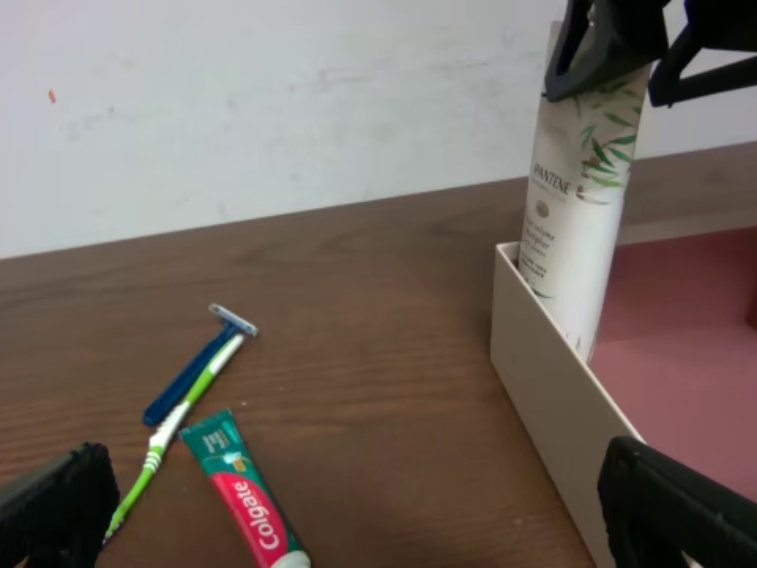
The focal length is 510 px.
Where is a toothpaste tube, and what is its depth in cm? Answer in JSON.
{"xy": [212, 439], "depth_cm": 31.4}
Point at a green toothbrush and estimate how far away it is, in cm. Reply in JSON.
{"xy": [160, 440], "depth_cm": 31.7}
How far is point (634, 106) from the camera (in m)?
0.217
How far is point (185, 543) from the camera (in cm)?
26.9
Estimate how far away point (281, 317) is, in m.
0.437
